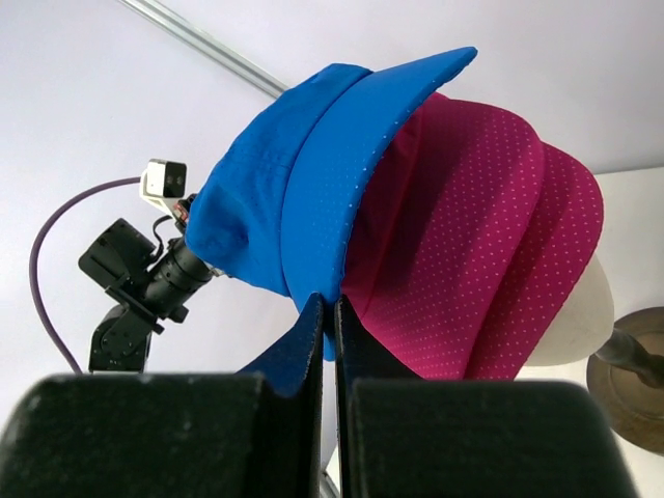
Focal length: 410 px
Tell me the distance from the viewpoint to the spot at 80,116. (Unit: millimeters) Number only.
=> 703
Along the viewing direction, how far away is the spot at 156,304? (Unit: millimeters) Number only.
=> 456
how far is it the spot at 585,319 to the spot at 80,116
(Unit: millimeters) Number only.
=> 808
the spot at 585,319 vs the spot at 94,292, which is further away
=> spot at 94,292
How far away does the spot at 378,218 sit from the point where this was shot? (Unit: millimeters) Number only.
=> 200
